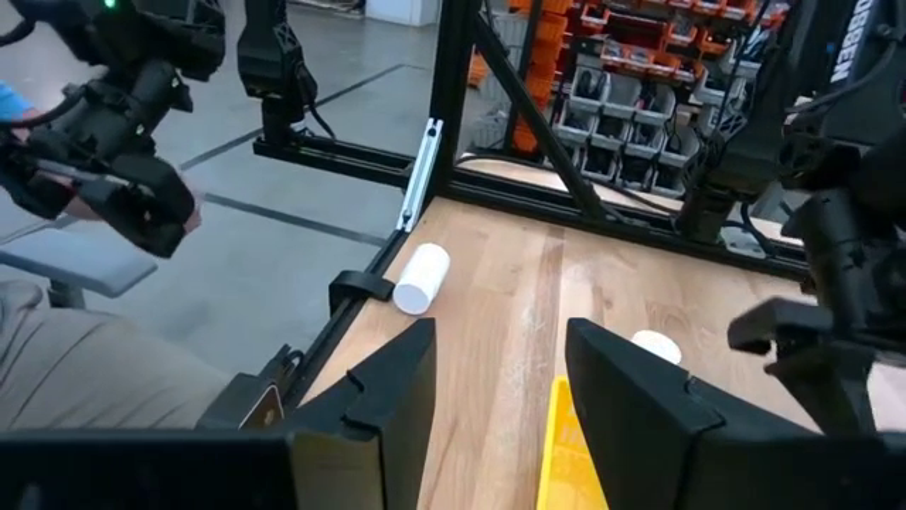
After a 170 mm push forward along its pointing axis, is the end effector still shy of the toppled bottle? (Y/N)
Y
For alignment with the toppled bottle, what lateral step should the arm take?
41 mm left
